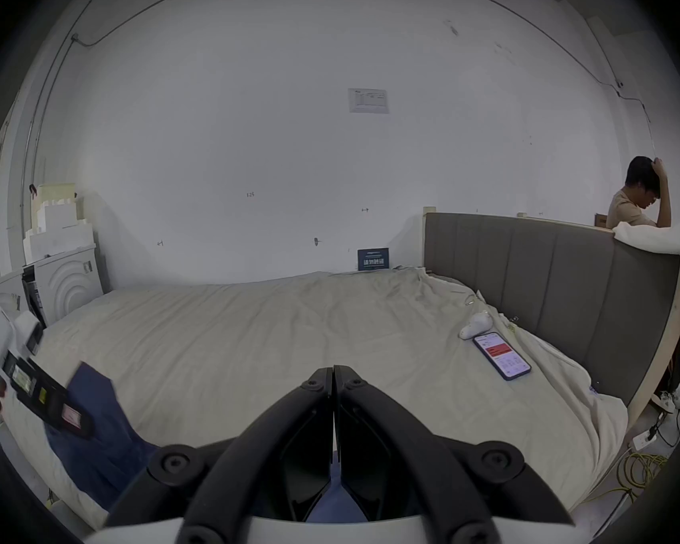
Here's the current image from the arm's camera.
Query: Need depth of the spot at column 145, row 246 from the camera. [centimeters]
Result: The camera is 110.2 cm from the spot at column 145, row 246.
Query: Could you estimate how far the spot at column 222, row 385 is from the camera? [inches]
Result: Approximately 15.8 in.
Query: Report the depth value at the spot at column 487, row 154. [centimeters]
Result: Roughly 115.3 cm from the viewpoint.
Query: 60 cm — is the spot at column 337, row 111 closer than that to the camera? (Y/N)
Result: N
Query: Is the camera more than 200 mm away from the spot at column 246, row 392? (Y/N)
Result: Y
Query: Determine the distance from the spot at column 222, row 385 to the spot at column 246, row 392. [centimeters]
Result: It comes to 6.1 cm.
